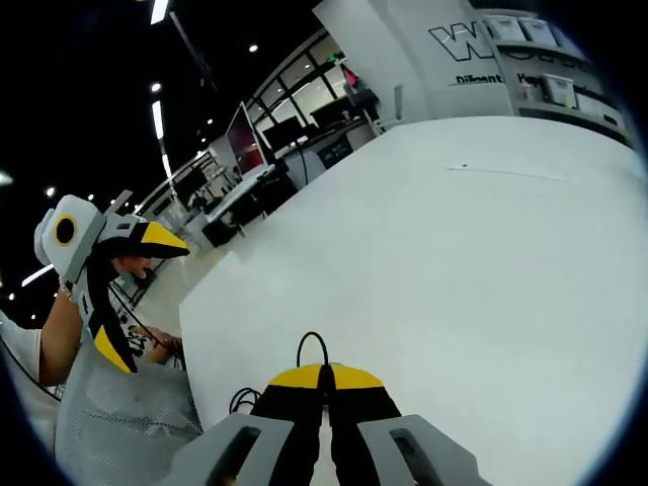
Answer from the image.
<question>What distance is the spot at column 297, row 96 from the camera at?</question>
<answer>Around 3023 millimeters.</answer>
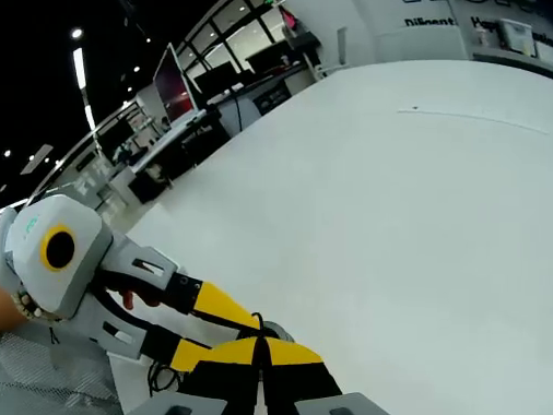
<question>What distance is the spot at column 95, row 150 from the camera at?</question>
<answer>Around 3885 millimeters.</answer>
